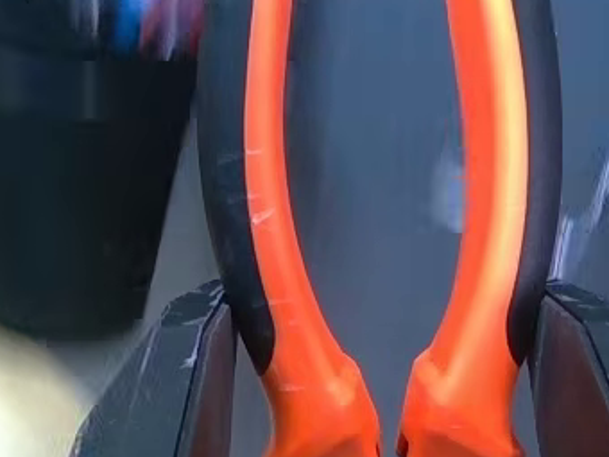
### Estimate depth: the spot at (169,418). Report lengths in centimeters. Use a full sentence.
Measured from the camera, the spot at (169,418) is 9.6 cm away.

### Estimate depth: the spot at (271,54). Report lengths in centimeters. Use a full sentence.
Measured from the camera, the spot at (271,54) is 12.6 cm away.

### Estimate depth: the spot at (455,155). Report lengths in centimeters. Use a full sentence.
Measured from the camera, the spot at (455,155) is 22.9 cm away.

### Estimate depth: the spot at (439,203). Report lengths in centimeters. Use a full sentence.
Measured from the camera, the spot at (439,203) is 23.9 cm away.

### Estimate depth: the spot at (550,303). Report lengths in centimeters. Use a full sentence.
Measured from the camera, the spot at (550,303) is 12.1 cm away.

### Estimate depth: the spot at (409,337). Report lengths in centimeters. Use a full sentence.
Measured from the camera, the spot at (409,337) is 26.5 cm away.

